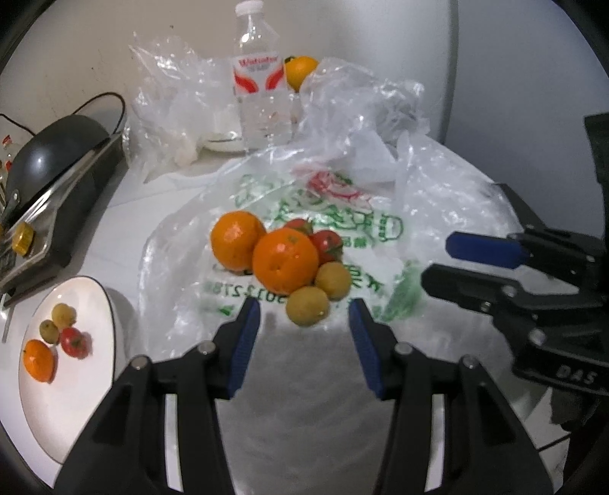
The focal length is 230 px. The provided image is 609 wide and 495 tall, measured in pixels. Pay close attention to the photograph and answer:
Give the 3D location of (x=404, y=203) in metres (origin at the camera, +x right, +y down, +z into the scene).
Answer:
(0.090, -0.037, 0.189)

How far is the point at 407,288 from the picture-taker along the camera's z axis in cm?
15.7

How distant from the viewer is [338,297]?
0.153 meters

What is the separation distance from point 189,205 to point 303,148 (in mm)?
111

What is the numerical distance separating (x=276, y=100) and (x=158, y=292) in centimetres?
21.9

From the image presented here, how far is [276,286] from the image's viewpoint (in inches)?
5.79

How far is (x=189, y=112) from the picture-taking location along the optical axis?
8.92 inches

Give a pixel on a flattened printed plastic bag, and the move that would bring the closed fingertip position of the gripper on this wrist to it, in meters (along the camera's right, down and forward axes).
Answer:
(380, 229), offset (0.073, -0.050, 0.076)

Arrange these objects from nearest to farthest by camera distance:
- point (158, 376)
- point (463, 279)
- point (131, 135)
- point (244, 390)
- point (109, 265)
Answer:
point (158, 376), point (463, 279), point (244, 390), point (109, 265), point (131, 135)

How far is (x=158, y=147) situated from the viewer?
0.944 ft

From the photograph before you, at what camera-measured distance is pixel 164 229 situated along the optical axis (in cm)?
14.2

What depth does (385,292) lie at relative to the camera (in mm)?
160

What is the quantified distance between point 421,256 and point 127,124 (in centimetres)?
41.4

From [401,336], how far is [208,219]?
17.4cm

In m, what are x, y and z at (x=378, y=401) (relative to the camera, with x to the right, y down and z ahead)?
(0.044, 0.091, 0.109)

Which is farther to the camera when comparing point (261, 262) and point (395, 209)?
point (395, 209)

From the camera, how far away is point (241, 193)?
0.686 feet

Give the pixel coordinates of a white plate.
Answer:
[87,373]

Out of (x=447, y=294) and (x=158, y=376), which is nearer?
(x=158, y=376)
